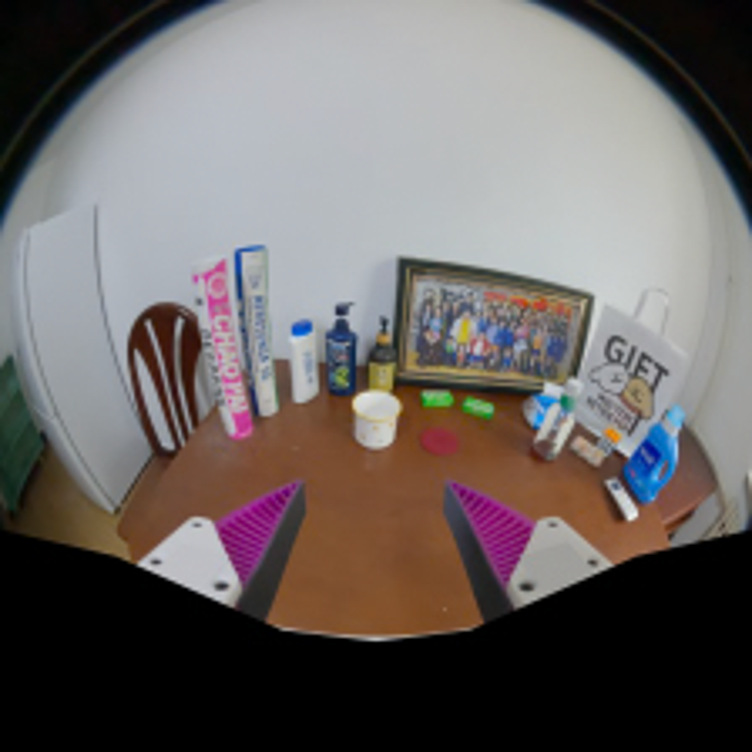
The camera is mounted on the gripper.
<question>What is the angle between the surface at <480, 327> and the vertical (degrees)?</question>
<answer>13 degrees</answer>
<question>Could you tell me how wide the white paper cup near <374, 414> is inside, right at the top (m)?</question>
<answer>0.086 metres</answer>
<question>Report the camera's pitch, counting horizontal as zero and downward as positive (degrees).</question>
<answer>32 degrees</answer>
